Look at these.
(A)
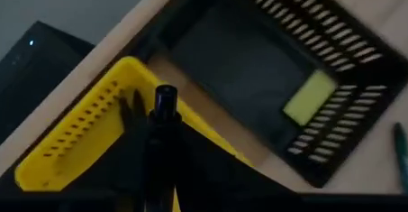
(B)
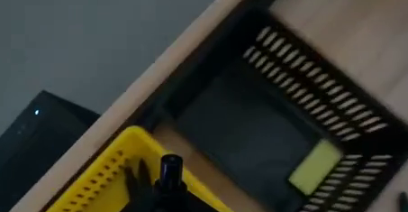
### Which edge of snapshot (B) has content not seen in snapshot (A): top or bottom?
top

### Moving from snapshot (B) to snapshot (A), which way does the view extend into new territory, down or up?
down

